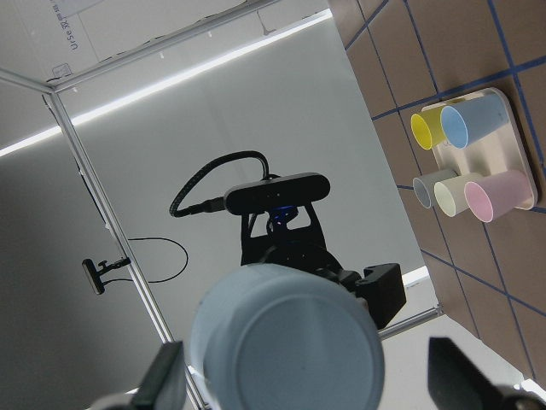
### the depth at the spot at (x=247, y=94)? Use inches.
Looks like 91.4 inches.

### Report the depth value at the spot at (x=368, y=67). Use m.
I'd say 1.120 meters.

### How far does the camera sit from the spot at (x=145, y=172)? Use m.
2.358 meters.

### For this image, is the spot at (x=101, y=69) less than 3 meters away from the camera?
yes

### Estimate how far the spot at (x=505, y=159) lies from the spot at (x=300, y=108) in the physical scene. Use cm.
roughly 174.3 centimeters

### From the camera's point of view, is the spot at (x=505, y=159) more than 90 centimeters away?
no

